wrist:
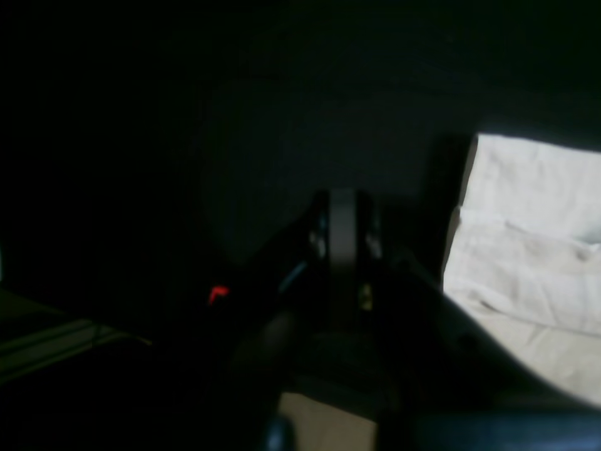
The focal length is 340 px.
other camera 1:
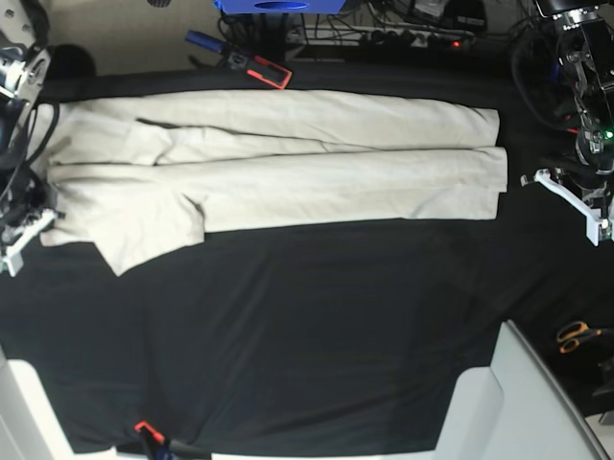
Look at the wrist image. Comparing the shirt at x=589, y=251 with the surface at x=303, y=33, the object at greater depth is the surface at x=303, y=33.
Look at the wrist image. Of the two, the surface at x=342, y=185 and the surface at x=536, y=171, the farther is the surface at x=342, y=185.
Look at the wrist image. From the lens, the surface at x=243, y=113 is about 278mm away.
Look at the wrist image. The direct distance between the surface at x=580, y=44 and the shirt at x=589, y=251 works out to 131mm.
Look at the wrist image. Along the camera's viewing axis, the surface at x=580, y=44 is 192mm out.
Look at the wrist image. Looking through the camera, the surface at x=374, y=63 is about 240mm away.
